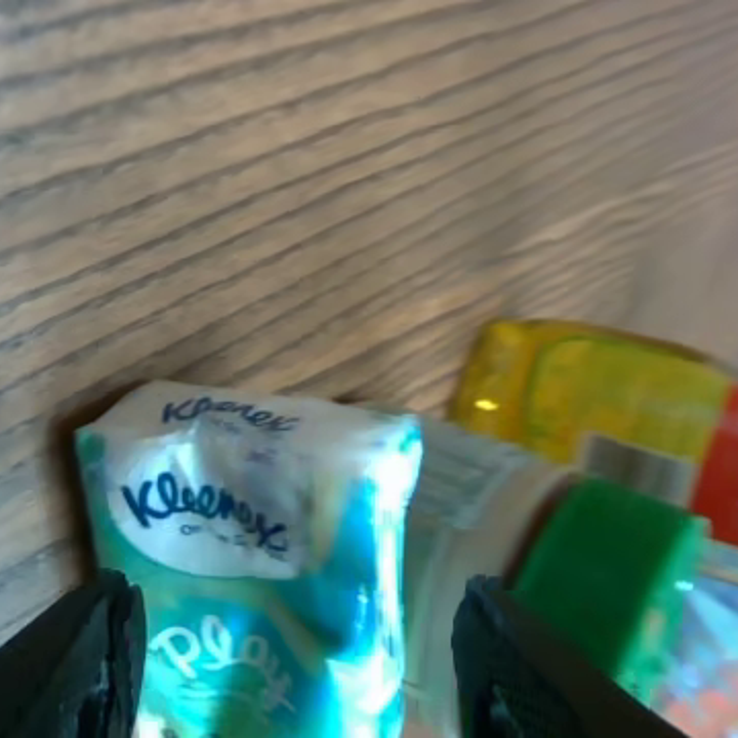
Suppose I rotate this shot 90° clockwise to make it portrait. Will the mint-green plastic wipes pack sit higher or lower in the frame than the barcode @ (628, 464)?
higher

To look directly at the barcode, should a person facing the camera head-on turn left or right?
left

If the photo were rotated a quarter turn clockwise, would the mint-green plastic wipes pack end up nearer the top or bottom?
top

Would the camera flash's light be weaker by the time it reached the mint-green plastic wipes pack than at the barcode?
no

